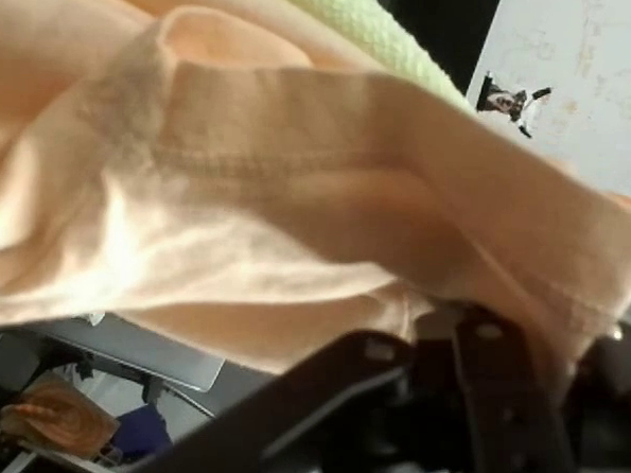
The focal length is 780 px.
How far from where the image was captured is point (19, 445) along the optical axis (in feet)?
10.068

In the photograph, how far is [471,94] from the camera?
10.078 feet

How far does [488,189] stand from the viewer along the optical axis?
0.136 meters

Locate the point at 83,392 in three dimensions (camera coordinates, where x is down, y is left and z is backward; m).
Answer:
(0.633, 0.939, -3.270)

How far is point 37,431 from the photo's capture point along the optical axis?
2.957 m

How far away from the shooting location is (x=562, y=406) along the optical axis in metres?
0.125

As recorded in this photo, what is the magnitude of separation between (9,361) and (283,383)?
5.592 feet

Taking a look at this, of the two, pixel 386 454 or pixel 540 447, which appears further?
pixel 386 454

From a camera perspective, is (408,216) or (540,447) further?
(408,216)

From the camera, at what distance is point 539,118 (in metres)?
3.018

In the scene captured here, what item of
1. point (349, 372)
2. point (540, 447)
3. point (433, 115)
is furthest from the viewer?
point (433, 115)

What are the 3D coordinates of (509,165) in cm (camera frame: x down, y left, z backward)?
(-1.2, -3.4, -13.3)

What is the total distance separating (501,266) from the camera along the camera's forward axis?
0.138 metres

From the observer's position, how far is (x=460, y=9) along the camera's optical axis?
2759 mm

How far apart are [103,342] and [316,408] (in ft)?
6.025

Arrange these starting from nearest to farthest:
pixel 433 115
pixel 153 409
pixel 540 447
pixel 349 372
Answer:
pixel 540 447 → pixel 349 372 → pixel 433 115 → pixel 153 409

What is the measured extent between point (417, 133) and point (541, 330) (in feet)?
0.134

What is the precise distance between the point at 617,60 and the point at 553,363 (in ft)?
9.740

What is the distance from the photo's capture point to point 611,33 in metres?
2.768

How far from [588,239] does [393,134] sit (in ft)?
0.127

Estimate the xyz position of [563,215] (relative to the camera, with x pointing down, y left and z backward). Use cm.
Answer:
(-0.4, -4.3, -13.2)
